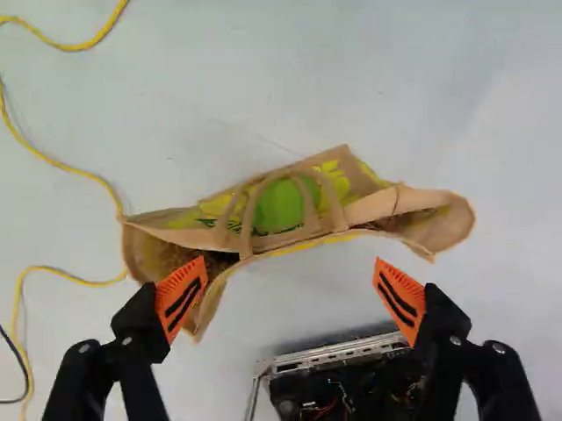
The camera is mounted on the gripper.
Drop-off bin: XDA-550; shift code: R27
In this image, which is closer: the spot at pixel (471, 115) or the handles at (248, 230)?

The handles at (248, 230)

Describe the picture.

A brown paper bag with handles and green and yellow printing lies on a pale surface between two orange-tipped gripper fingers, with a yellow cord to the left and a metal-framed device with wires at the bottom.

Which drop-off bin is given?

XDA-550

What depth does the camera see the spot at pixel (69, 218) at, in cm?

60.2 cm

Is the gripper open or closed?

The gripper is open.

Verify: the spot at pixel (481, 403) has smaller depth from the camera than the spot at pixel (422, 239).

Yes

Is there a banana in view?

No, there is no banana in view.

